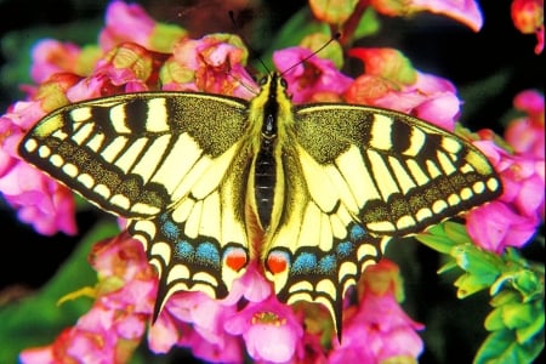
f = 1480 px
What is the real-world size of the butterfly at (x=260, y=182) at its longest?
It measures roughly 7.3 cm.

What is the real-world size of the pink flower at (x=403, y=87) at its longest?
It measures roughly 2.0 cm.

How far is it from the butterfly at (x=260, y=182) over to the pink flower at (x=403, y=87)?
About 3.2 cm.

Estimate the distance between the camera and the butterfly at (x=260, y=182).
Roughly 23.2 cm.

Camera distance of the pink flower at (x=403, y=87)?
24.7 cm or so.

